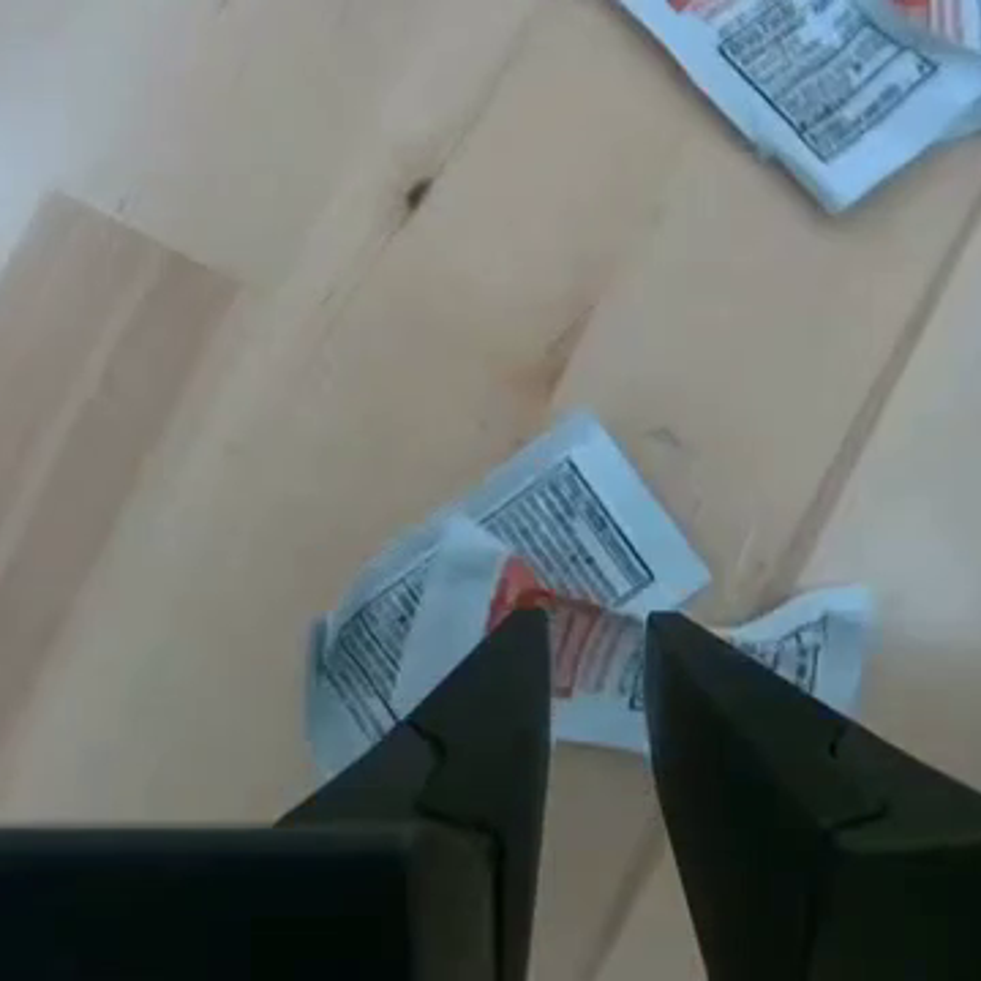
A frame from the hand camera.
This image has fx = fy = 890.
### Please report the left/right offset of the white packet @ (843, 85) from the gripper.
right 3.7 centimeters

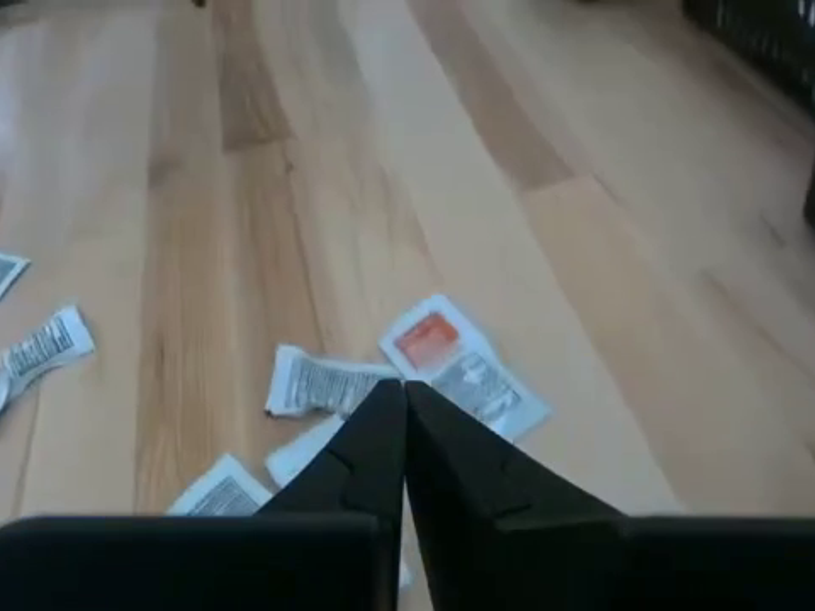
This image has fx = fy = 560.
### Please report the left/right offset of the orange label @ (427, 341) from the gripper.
right 1.8 centimeters

